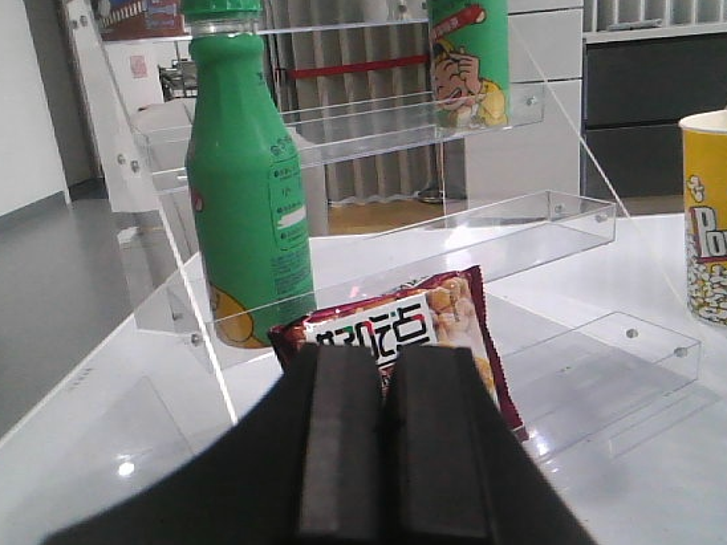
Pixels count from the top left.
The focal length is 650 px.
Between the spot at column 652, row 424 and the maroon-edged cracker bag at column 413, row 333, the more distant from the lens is the spot at column 652, row 424.
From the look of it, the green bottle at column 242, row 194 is 37 cm from the camera.
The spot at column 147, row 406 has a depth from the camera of 55 cm.
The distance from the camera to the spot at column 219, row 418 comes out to 52 cm.
